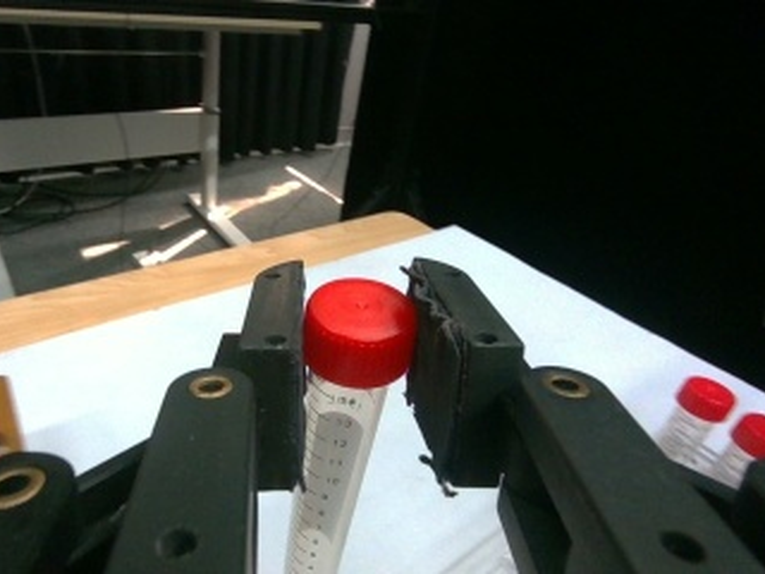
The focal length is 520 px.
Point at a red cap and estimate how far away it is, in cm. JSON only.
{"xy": [359, 314], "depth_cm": 8.7}
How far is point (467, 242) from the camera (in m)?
0.626
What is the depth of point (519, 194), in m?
1.250
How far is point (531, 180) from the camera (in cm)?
121.4
